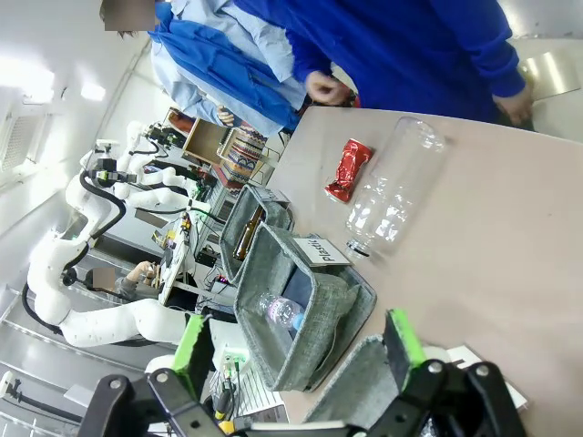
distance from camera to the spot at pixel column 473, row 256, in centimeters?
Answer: 36.1
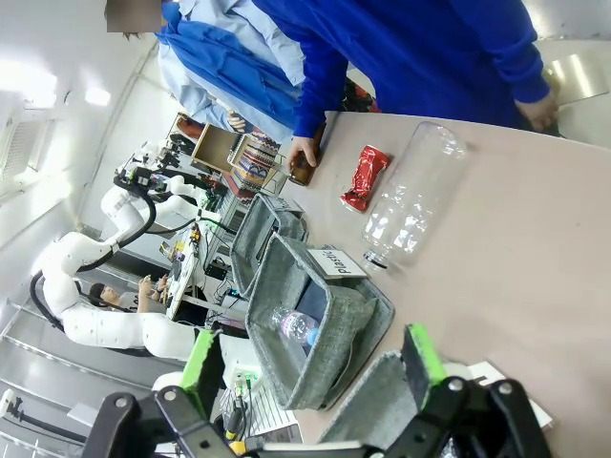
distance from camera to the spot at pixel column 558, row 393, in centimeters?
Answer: 23.9
